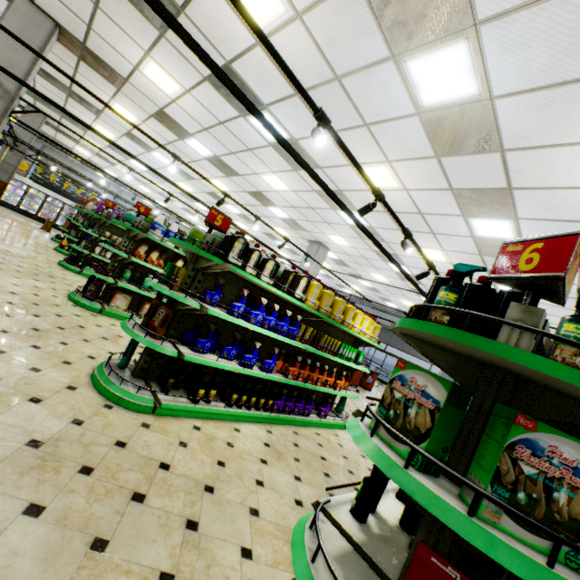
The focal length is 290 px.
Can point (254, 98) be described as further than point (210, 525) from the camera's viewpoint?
Yes

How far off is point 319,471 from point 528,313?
3.47 meters

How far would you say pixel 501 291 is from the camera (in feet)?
5.40

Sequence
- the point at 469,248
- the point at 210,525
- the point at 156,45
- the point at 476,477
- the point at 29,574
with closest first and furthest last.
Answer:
the point at 476,477 → the point at 29,574 → the point at 210,525 → the point at 156,45 → the point at 469,248

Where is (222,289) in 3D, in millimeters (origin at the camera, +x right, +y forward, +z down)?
(-964, 4141, -6)

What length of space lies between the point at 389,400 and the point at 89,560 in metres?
1.86

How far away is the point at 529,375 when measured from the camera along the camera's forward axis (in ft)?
3.68

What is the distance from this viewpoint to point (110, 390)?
318 cm

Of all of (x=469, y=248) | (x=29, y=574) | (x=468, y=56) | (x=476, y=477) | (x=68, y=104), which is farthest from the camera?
(x=68, y=104)

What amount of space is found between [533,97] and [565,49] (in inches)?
21.2

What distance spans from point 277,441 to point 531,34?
5322 mm

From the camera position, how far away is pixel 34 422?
2.37 m

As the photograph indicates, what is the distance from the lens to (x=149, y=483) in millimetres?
2311

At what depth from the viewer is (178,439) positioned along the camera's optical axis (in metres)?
3.05

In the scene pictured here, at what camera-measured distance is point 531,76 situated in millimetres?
3023

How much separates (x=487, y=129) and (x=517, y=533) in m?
4.49

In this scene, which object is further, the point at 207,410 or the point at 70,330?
the point at 70,330

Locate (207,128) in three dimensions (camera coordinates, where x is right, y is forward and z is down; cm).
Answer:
(-205, 725, -405)

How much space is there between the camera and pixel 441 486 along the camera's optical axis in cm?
113

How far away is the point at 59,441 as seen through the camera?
7.53 feet

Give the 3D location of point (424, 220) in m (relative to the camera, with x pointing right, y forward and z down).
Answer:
(3.13, 6.75, -1.61)

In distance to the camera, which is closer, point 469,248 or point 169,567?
point 169,567

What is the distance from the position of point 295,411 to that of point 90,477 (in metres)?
3.34
